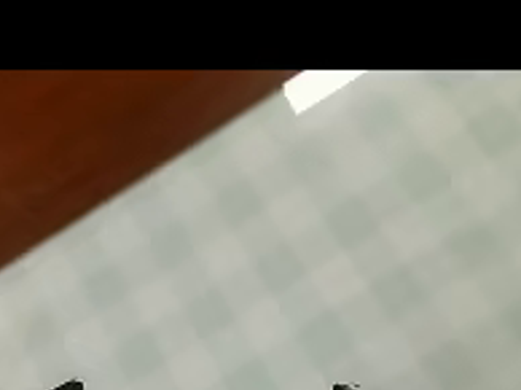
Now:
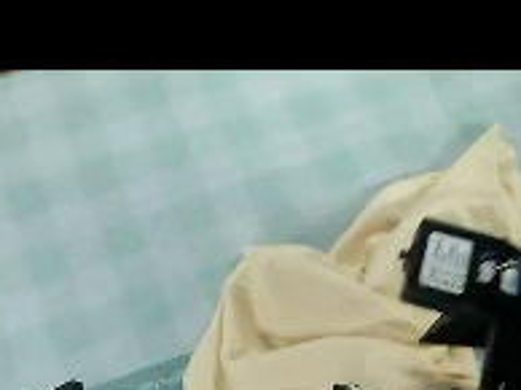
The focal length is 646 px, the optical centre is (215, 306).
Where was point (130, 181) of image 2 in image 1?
[175, 363]
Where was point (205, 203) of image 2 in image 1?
[260, 372]
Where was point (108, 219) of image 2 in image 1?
out of view
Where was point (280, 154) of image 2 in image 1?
[332, 300]
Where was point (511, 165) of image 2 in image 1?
out of view
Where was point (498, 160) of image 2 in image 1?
out of view
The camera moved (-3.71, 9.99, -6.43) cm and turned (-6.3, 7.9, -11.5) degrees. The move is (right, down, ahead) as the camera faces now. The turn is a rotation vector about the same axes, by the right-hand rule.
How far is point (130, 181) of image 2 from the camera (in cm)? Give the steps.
Match in image 1: (175, 363)
Lens distortion: small
With the camera's turn undone = (175, 363) rotated by (6.3, -7.9, 11.5) degrees = (81, 274)
Disparity in y = 274 - 181 = 93 px
Pixels from centre = 274 - 306 = -32 px
Depth = (focal length · move down - pixels from centre · move ahead) / disparity = (646 · 9.99 - (-32) · (-6.43)) / 93 = (6453.54 - 205.76) / 93 = 6247.78 / 93 = 67.2 cm
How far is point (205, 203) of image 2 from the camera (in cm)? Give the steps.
Match in image 1: (260, 372)
Lens distortion: small
With the camera's turn undone = (260, 372) rotated by (6.3, -7.9, 11.5) degrees = (164, 300)
Disparity in y = 300 - 203 = 97 px
Pixels from centre = 300 - 306 = -6 px
Depth = (focal length · move down - pixels from centre · move ahead) / disparity = (646 · 9.99 - (-6) · (-6.43)) / 97 = (6453.54 - 38.58) / 97 = 6414.96 / 97 = 66.1 cm
